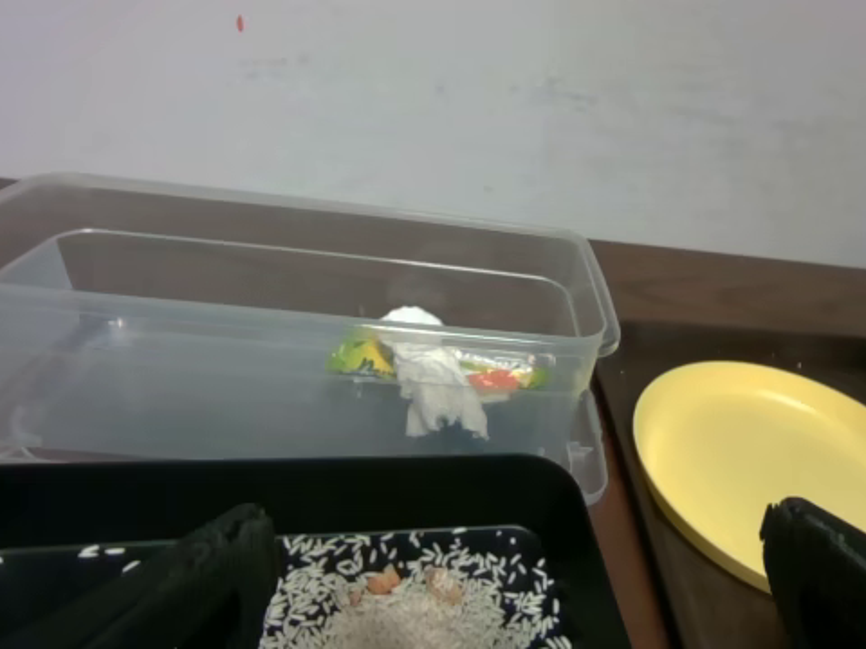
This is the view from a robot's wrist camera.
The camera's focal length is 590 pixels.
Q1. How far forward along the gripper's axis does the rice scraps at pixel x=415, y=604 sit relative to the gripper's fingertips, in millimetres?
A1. 97 mm.

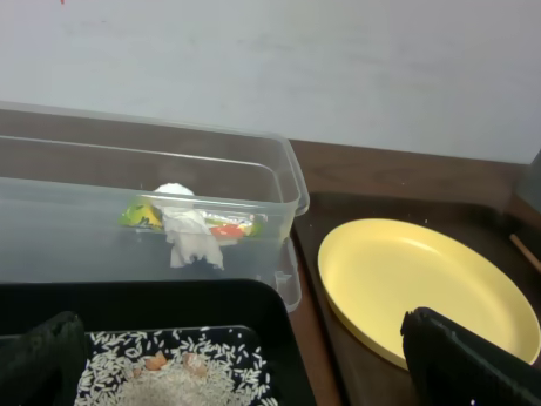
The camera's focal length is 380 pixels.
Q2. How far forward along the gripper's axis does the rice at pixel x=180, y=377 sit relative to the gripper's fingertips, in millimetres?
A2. 98 mm.

